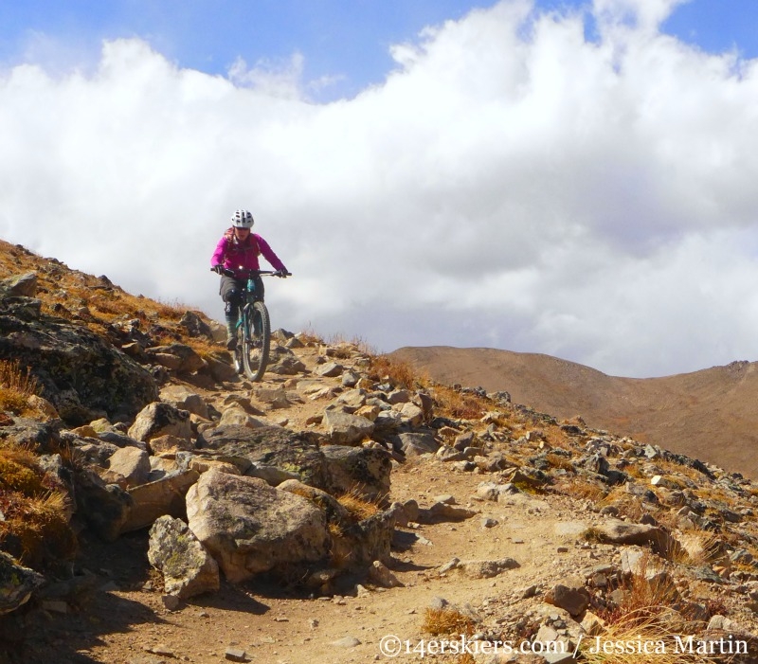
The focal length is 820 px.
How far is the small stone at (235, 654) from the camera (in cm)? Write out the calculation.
Edges: (224, 653), (250, 659)
Actual size ≈ 16.5 cm
Size in pixels = √((250 - 224)² + (659 - 653)²) = 27 px
Distance from the camera = focal length × actual size / size in pixels = 820 × 16.5 / 27 = 501.1 cm
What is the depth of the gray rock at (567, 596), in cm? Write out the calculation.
Edges: (551, 587), (588, 607)
Actual size ≈ 28.6 cm
Size in pixels = √((588 - 551)² + (607 - 587)²) = 42 px
Distance from the camera = focal length × actual size / size in pixels = 820 × 28.6 / 42 = 558.4 cm
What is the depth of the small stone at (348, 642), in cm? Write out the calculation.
Edges: (332, 642), (360, 642)
Actual size ≈ 18.6 cm
Size in pixels = 360 - 332 = 28 px
Distance from the camera = focal length × actual size / size in pixels = 820 × 18.6 / 28 = 544.7 cm
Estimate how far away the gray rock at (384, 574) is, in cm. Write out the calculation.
Edges: (372, 562), (402, 586)
Actual size ≈ 32.0 cm
Size in pixels = √((402 - 372)² + (586 - 562)²) = 38 px
Distance from the camera = focal length × actual size / size in pixels = 820 × 32.0 / 38 = 690.5 cm
